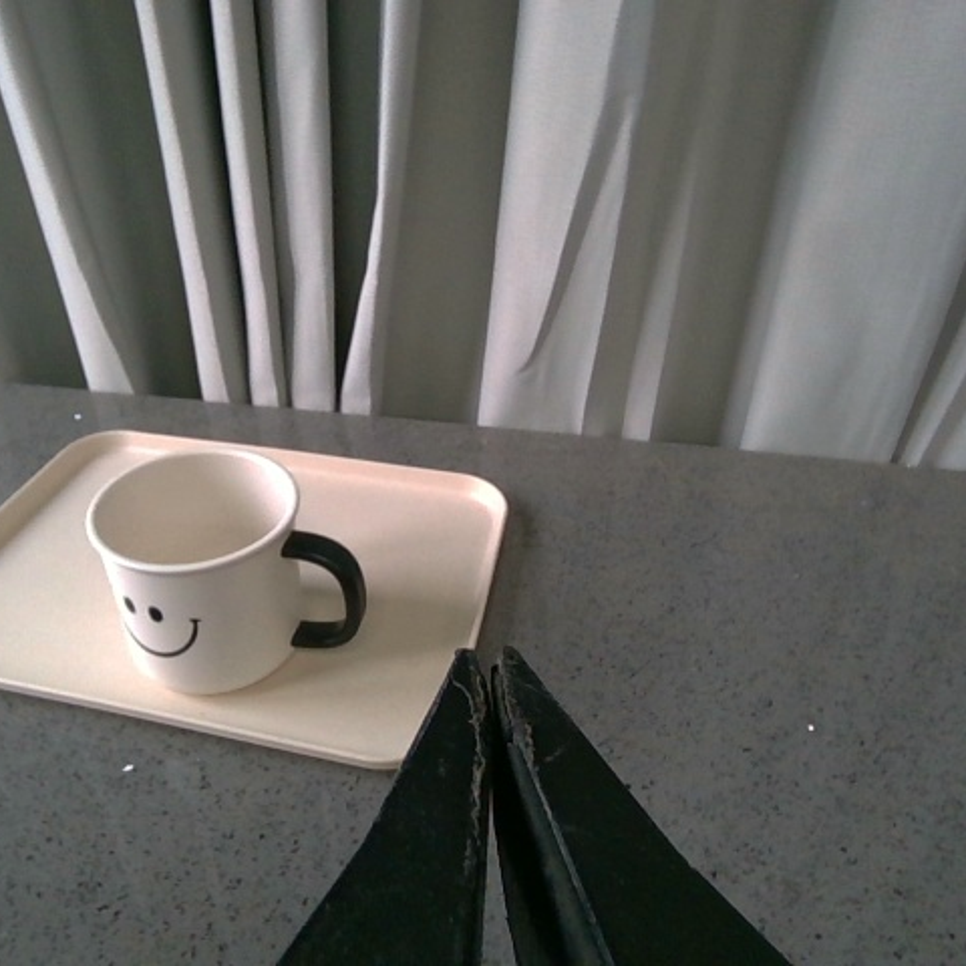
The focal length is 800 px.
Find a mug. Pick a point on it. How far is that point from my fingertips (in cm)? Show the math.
Where the fingertips would meet: pixel (486, 672), depth: about 10.0 cm
Mug: pixel (196, 542), depth: about 41.9 cm
Forward = object depth - fingertip depth = 41.9 - 10.0 = 31.9 cm
Right of the fingertips: about -12.7 cm
Down from the fingertips: about 0.3 cm
Total distance = sqrt(forward^2 + right^2 + down^2) = sqrt(31.9^2 + (-12.7)^2 + 0.3^2) = 34.3 cm
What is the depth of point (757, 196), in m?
0.487
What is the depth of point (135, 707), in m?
0.365
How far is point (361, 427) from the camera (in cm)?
59.7
